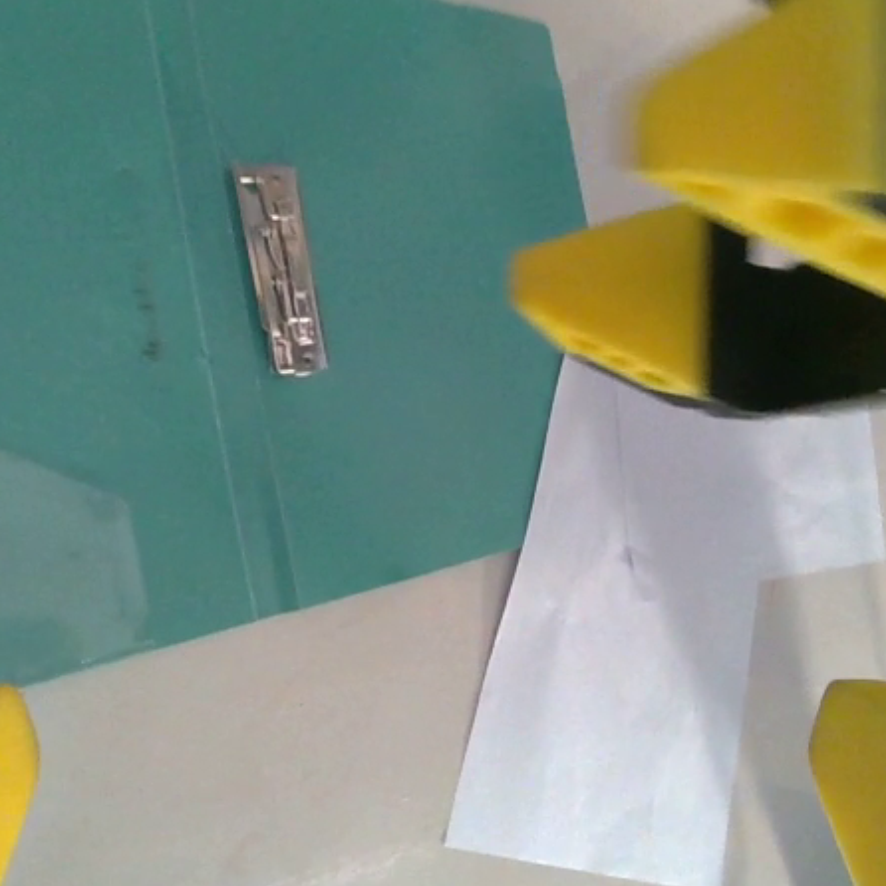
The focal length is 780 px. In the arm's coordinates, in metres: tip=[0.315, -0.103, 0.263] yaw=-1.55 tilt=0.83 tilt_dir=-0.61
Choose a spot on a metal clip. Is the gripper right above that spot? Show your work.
Metal clip: at (269, 193)
Spot straight below the gripper: (71, 630)
Offset right in the picture ≈ 0.071 m
Offset up in the picture ≈ 0.195 m
Picture right, in the arm's axes = (cos(yaw), sin(yaw)) = (cos(-1.55), sin(-1.55)) = (0.021, -1.000)
Picture up, in the arm's axes = (-sin(yaw), cos(yaw)) = (1.000, 0.021)
Move = offset right · picture right + offset up · picture up = 0.071 · (0.021, -1.000) + 0.195 · (1.000, 0.021) = (0.196, -0.067) m
Goal = tip + move = (0.315, -0.103) + (0.196, -0.067) = (0.511, -0.170) m
Length of the move = √(0.196² + (-0.067)²) = 0.207 m
Lined up (within 0.02 m)? 0.207 ≥ 0.02, so no
